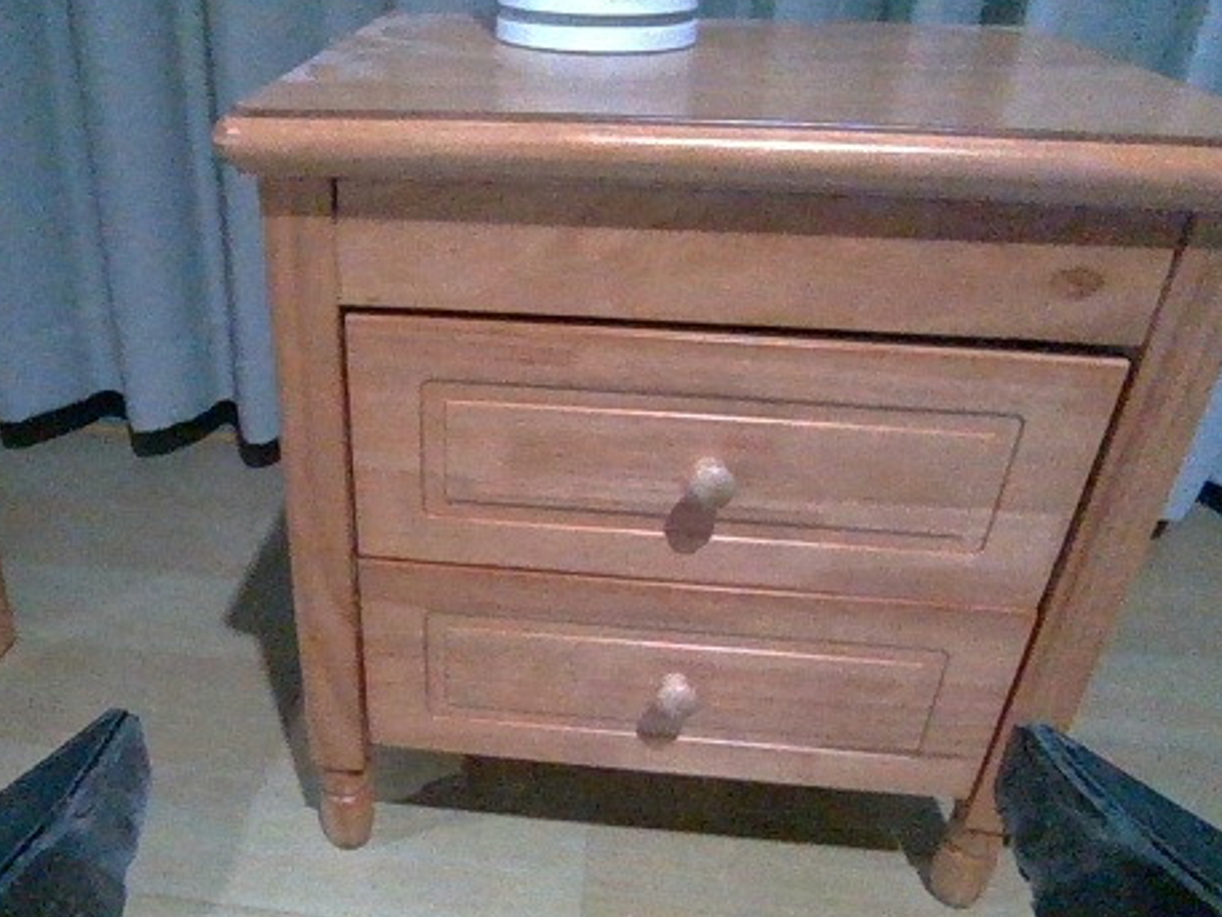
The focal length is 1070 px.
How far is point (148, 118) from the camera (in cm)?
102.6
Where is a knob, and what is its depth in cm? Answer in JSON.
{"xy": [715, 485], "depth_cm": 51.7}
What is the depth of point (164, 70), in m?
1.014
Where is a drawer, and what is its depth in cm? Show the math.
Position in the image: (897, 471)
Edges: (350, 432), (1081, 484)
Apparent size = √((1081 - 350)² + (484 - 432)²) = 733 px
Real size ≈ 35.8 cm
Distance from the camera = focal length × real size / apparent size = 1070 × 35.8 / 733 = 52.3 cm
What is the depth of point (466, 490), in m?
0.558
